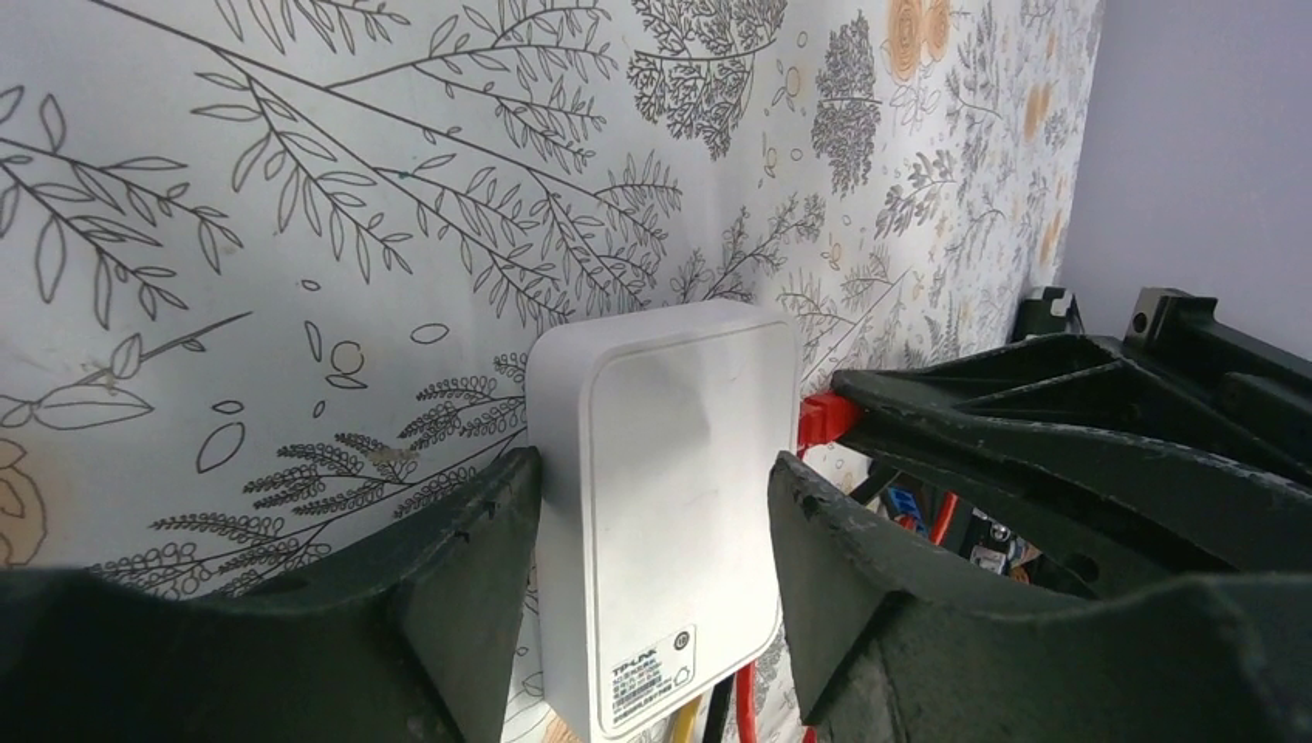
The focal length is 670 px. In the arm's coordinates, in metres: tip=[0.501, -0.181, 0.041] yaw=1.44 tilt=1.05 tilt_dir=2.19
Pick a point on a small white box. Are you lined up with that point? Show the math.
Small white box: at (662, 386)
Going straight down, the gripper lands at: (649, 462)
Gap right in the image ≈ 0.001 m
Gap up in the image ≈ 0.017 m
Image right, in the arm's axes = (cos(yaw), sin(yaw)) = (cos(1.44), sin(1.44)) = (0.130, 0.991)
Image up, in the arm's axes = (-sin(yaw), cos(yaw)) = (-0.991, 0.130)
Move = gap right × image right + gap up × image up = 0.001 × (0.130, 0.991) + 0.017 × (-0.991, 0.130) = (-0.017, 0.003) m
New position = tip + move = (0.501, -0.181) + (-0.017, 0.003) = (0.484, -0.178) m
Length of the move = √((-0.017)² + 0.003²) = 0.017 m
Lined up (within 0.02 m)? 0.017 < 0.02, so yes
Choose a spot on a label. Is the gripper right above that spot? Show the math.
Label: at (658, 669)
Going straight down, the gripper lands at: (649, 462)
Gap right in the image ≈ 0.003 m
Gap up in the image ≈ -0.057 m
Image right, in the arm's axes = (cos(yaw), sin(yaw)) = (cos(1.44), sin(1.44)) = (0.130, 0.991)
Image up, in the arm's axes = (-sin(yaw), cos(yaw)) = (-0.991, 0.130)
Move = gap right × image right + gap up × image up = 0.003 × (0.130, 0.991) + (-0.057) × (-0.991, 0.130) = (0.057, -0.004) m
New position = tip + move = (0.501, -0.181) + (0.057, -0.004) = (0.558, -0.185) m
Length of the move = √(0.057² + (-0.004)²) = 0.057 m
Lined up (within 0.02 m)? 0.057 ≥ 0.02, so no
